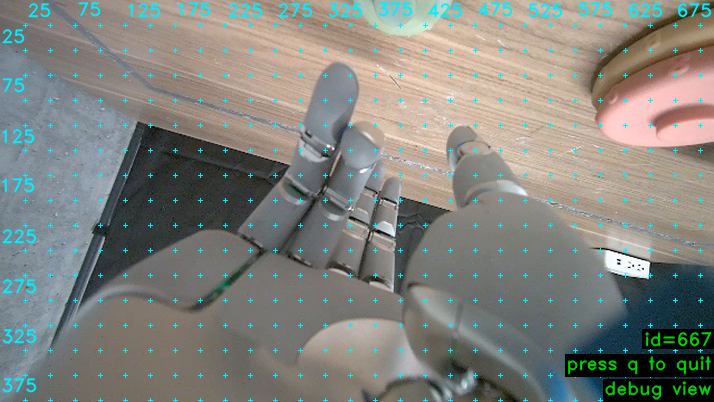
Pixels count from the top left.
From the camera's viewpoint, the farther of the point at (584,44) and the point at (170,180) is the point at (170,180).
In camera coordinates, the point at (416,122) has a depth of 0.30 meters.
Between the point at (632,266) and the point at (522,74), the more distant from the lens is the point at (632,266).
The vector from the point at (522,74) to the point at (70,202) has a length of 0.86 meters.
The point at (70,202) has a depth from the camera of 0.55 meters.
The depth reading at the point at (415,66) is 0.22 meters.
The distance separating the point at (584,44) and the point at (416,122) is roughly 0.16 meters.
